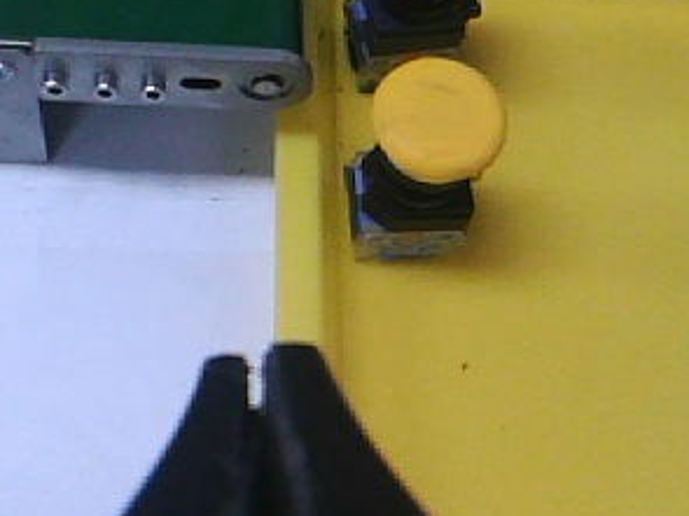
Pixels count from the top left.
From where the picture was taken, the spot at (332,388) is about 0.103 m away.
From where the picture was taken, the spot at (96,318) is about 0.360 m away.
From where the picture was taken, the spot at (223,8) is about 0.328 m away.
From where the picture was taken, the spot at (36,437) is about 0.342 m away.
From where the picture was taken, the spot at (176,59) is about 0.321 m away.
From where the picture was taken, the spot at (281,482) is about 0.091 m away.
